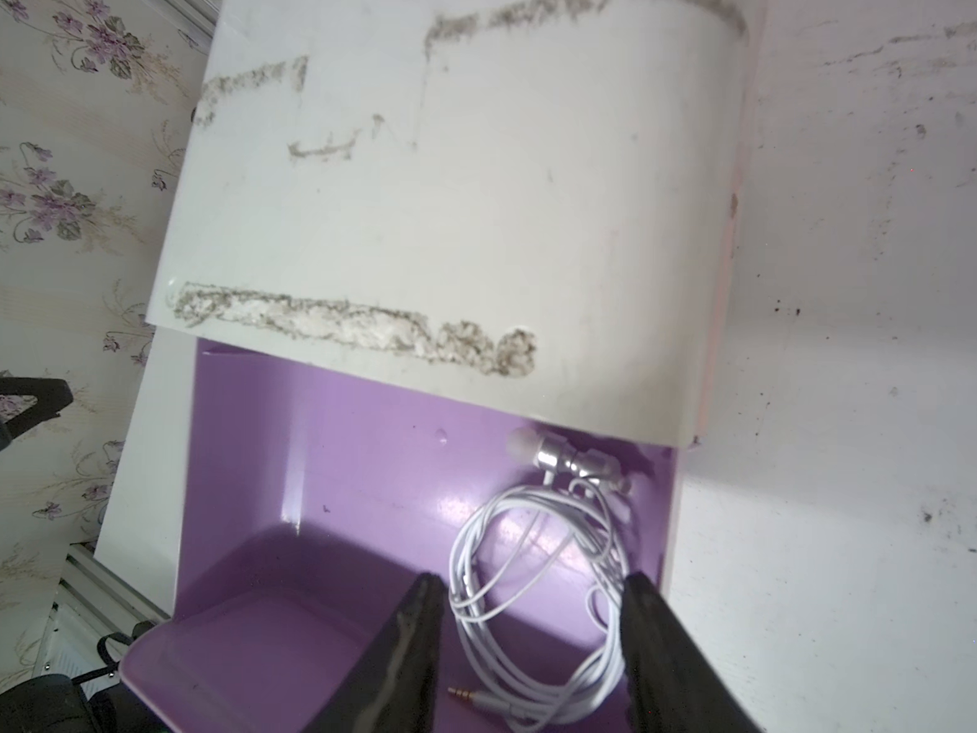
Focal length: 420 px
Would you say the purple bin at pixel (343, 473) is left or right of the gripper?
left

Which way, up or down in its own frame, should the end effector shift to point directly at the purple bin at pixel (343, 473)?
down

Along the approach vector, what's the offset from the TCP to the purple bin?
roughly 93 mm

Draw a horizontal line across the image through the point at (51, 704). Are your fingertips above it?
yes

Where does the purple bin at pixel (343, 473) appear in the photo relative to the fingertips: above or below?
above

